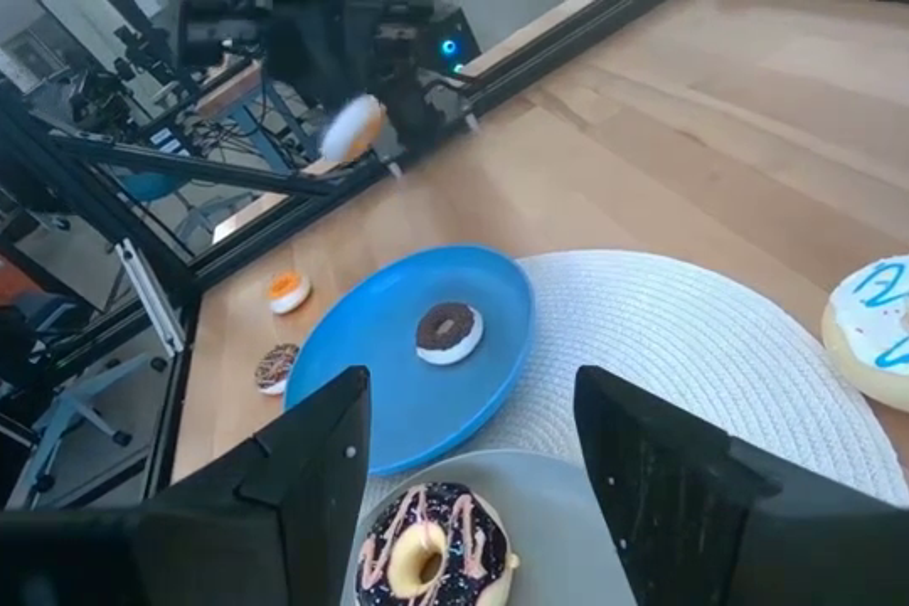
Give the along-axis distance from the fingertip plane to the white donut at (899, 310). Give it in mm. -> 130 mm
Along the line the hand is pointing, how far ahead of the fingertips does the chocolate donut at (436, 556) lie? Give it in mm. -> 116 mm
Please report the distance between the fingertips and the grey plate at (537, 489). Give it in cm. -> 20 cm
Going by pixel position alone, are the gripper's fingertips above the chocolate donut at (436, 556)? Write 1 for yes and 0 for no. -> 1
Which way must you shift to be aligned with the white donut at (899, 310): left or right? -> right
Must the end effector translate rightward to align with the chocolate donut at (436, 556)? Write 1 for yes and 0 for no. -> 0
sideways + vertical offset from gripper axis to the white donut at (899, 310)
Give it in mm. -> 197 mm right, 31 mm down
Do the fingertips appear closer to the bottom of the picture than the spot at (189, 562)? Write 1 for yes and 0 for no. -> 0
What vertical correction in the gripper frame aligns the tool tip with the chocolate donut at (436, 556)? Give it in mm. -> 159 mm down
